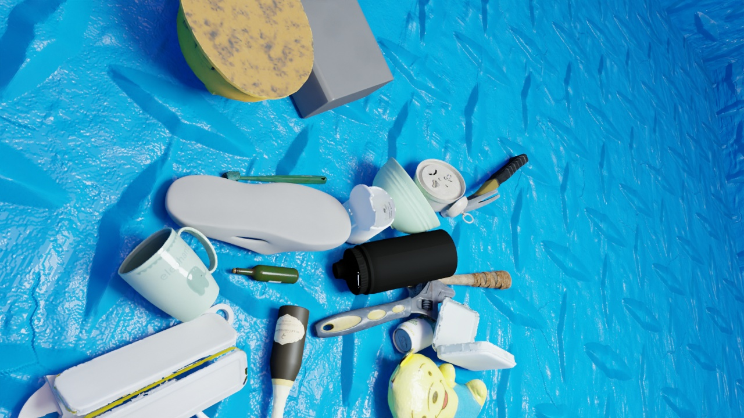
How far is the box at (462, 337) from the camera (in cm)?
95.6
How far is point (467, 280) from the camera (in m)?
1.04
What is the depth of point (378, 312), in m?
0.88
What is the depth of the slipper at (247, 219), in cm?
78.7
